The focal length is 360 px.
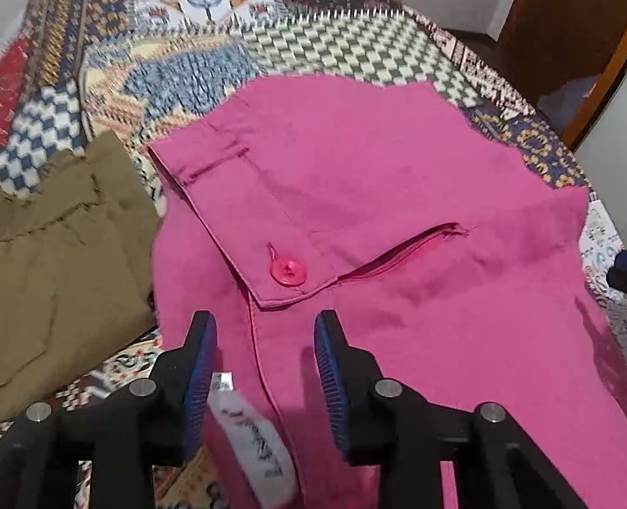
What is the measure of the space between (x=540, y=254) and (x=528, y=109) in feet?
0.784

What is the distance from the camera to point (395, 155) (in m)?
0.244

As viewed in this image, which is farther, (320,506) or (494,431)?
(320,506)

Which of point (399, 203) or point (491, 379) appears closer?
point (491, 379)

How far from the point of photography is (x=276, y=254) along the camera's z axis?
16.8cm

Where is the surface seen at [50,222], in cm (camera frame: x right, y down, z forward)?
(-18.4, -2.0, 19.9)

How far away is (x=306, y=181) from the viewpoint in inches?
7.92

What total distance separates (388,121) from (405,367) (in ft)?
0.661

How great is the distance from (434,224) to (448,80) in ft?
0.910

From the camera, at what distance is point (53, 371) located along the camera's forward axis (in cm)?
14.3

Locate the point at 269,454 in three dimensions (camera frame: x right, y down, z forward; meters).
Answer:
(-0.014, 0.077, 0.120)

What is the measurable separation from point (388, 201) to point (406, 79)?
24.4 cm

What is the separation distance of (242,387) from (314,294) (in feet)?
0.177

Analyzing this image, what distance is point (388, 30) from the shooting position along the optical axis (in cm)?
39.7

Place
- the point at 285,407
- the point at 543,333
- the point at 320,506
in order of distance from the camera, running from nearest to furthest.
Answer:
the point at 320,506 → the point at 285,407 → the point at 543,333

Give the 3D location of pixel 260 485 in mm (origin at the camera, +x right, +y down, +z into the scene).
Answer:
(-17, 86, 110)

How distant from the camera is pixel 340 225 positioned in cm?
18.8

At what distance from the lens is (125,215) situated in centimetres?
20.7

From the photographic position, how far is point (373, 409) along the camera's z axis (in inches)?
3.11

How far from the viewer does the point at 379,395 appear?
0.079m

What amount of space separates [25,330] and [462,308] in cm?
25.9

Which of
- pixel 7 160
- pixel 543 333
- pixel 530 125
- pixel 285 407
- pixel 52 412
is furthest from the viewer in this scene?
pixel 530 125
